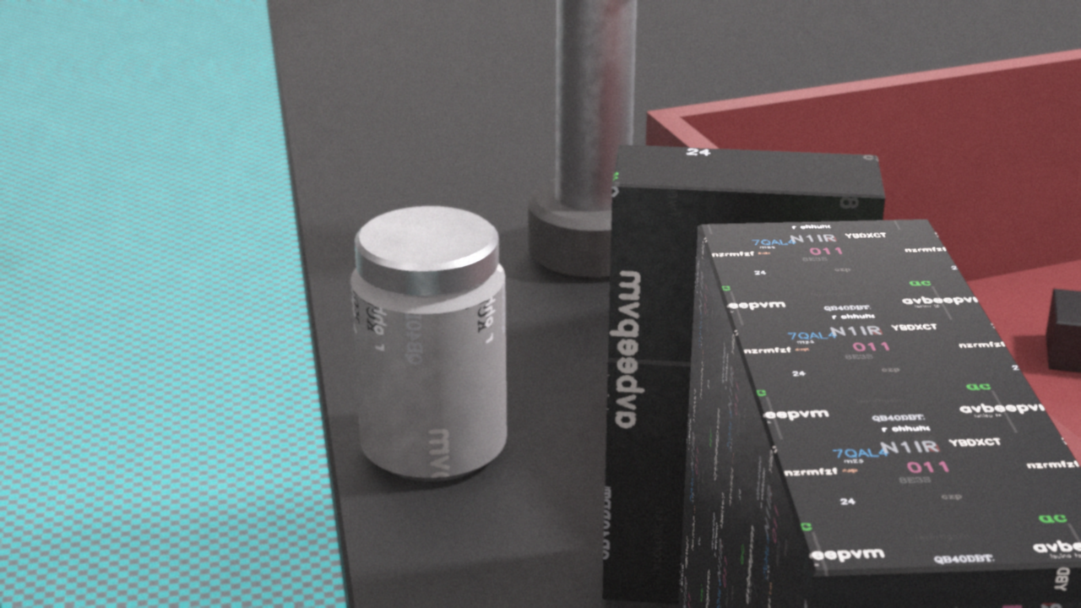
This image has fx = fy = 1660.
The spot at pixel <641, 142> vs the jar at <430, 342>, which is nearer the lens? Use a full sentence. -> Out of the spot at pixel <641, 142> and the jar at <430, 342>, closest to the camera is the jar at <430, 342>.
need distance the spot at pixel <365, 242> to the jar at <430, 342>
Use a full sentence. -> The real-world distance between the spot at pixel <365, 242> and the jar at <430, 342> is approximately 4.9 cm.
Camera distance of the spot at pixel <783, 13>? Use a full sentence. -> From the viewpoint of this photo, the spot at pixel <783, 13> is 127.8 cm away.
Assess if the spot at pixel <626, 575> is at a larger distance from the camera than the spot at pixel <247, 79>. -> no
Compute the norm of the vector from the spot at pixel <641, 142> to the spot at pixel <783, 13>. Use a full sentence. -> Between the spot at pixel <641, 142> and the spot at pixel <783, 13>, the distance is 28.6 cm.
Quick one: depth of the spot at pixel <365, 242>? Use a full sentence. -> The spot at pixel <365, 242> appears at a camera distance of 68.0 cm.
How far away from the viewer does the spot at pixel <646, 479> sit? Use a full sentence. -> The distance between the lens and the spot at pixel <646, 479> is 61.3 cm.
